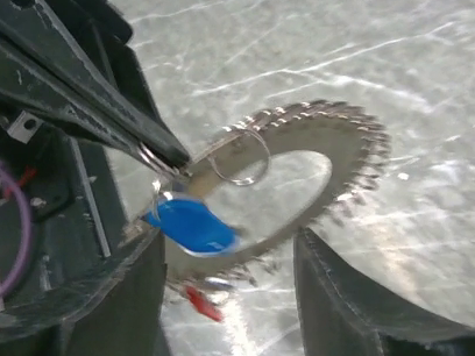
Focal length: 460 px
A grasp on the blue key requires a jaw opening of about 17 mm.
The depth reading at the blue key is 167 mm.
